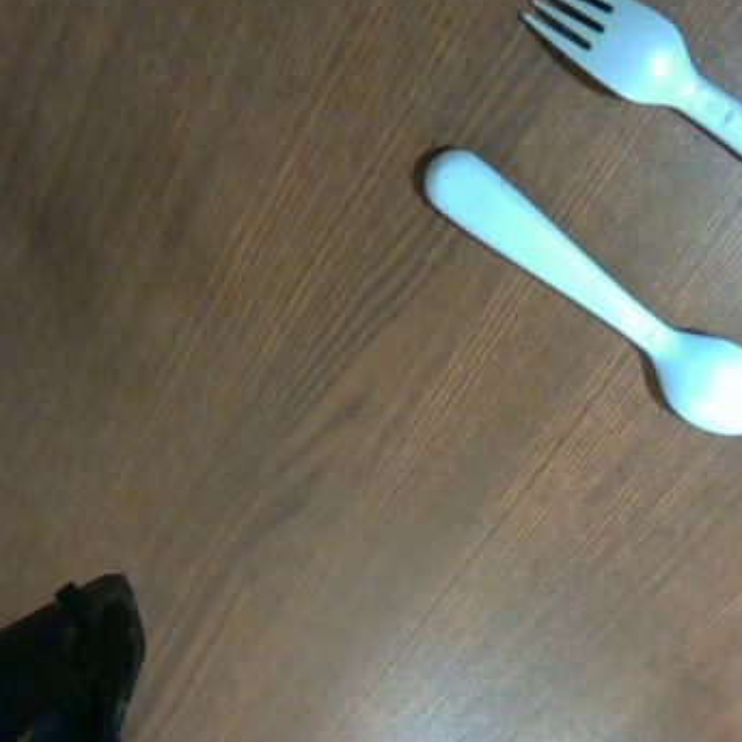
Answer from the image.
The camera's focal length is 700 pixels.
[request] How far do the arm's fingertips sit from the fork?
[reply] Around 7.3 inches, I'd say.
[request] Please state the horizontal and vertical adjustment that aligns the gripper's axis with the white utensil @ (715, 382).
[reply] Go 3.4 inches right and 1.8 inches down.
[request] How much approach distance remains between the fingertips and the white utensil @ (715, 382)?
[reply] About 6.3 inches, forward only.
